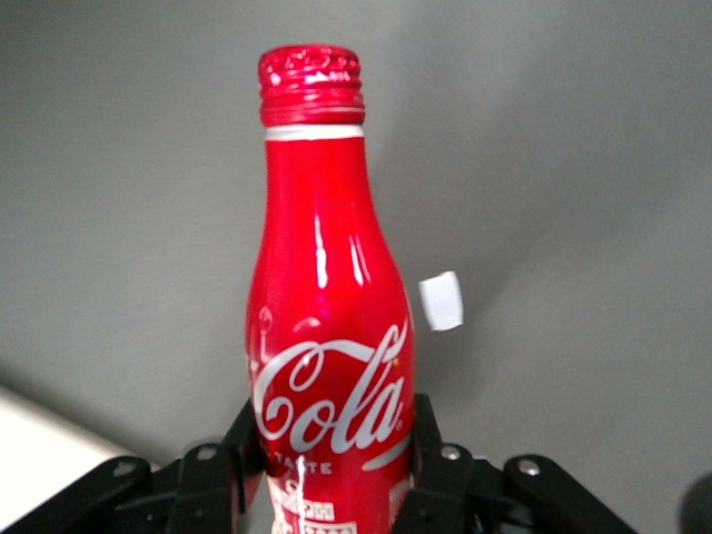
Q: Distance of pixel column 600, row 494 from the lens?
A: approximately 24.4 cm
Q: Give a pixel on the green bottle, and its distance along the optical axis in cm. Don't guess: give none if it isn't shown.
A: none
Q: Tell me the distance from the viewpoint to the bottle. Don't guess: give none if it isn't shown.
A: approximately 10.3 cm
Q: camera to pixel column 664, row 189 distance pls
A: approximately 20.7 cm
